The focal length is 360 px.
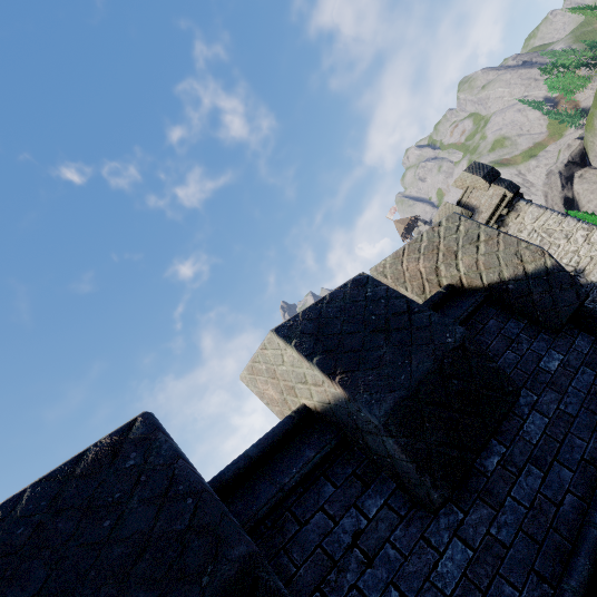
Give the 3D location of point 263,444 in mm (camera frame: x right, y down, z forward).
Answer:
(-290, 1204, 2834)

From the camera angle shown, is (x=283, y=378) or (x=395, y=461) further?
(x=283, y=378)

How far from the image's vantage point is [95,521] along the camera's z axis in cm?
186

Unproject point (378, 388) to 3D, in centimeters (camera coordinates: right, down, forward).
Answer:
(60, 69, 271)

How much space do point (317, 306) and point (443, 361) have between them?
46.1 inches

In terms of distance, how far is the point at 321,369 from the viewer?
280 cm

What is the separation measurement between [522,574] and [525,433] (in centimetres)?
112

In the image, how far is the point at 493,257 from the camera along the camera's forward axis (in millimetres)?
4537

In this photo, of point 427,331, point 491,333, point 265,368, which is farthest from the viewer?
point 491,333

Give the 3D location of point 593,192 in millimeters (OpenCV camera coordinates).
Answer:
(57149, -20358, 73840)

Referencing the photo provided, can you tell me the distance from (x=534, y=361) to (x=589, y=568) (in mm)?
1881

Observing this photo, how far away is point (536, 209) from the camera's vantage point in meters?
21.6

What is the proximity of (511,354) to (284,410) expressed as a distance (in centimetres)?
243

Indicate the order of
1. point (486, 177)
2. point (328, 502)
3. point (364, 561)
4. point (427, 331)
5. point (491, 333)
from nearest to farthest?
point (364, 561), point (328, 502), point (427, 331), point (491, 333), point (486, 177)

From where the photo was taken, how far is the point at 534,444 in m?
3.03

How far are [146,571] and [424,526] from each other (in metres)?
1.85

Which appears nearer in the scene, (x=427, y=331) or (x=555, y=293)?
(x=427, y=331)

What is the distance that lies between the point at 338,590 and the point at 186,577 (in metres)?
1.01

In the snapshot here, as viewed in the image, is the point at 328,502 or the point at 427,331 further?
the point at 427,331

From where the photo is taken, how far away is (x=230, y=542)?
1.85m

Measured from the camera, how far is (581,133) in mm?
78632

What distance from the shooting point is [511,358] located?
3766mm

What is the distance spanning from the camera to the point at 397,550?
92.3 inches
